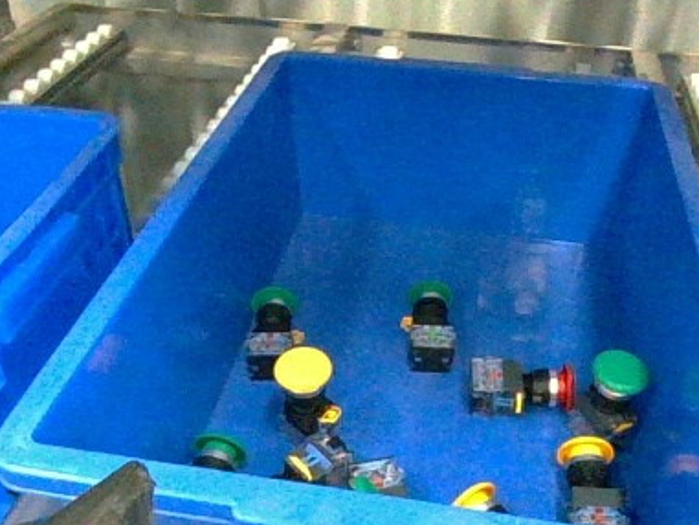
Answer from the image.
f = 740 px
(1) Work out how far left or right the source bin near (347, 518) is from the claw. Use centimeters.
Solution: left by 2 centimeters
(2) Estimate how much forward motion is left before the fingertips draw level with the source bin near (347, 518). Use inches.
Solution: 6 inches
